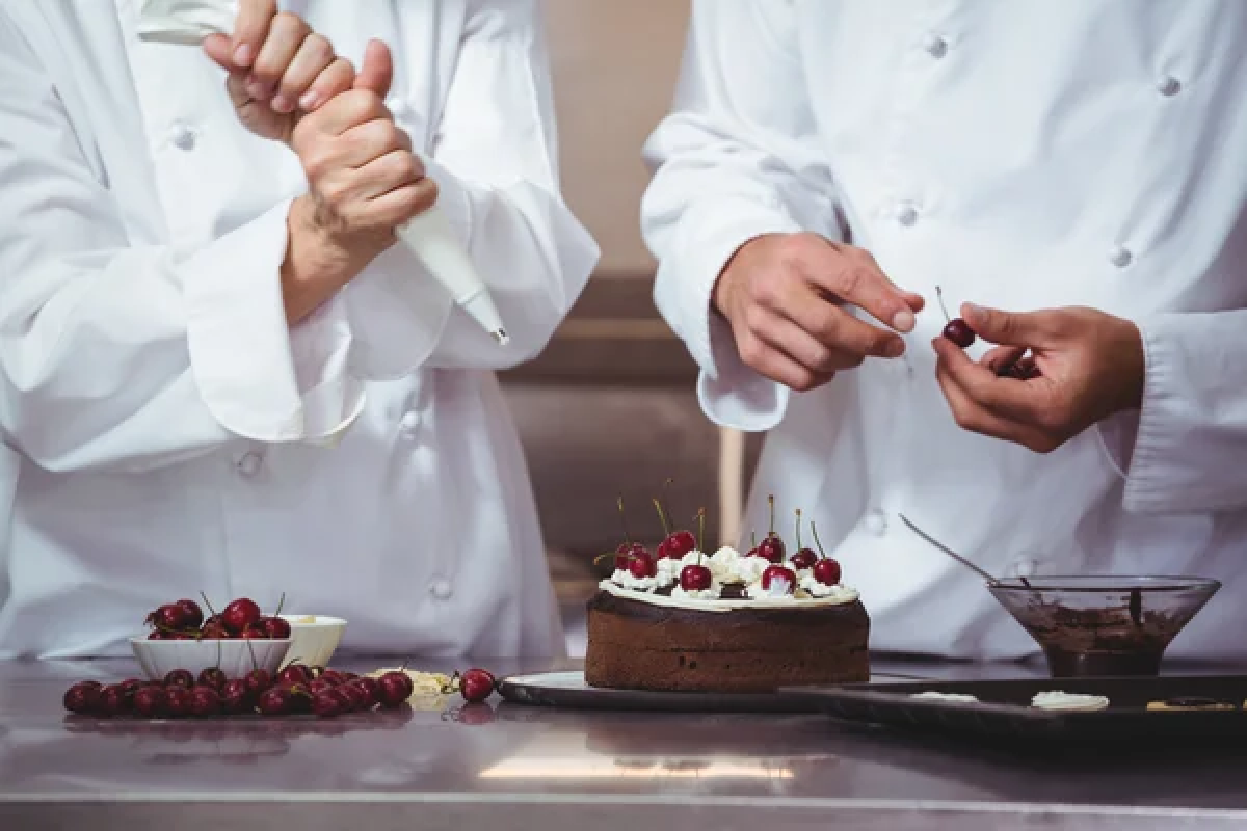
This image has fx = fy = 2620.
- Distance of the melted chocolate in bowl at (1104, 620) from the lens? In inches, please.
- 76.1 inches.
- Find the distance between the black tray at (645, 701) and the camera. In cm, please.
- 177.9 centimetres.
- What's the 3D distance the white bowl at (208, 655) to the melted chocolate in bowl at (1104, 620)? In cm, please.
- 65.4 centimetres.
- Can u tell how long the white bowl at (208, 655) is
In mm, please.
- 106 millimetres.
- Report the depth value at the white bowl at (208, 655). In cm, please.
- 182.7 centimetres.
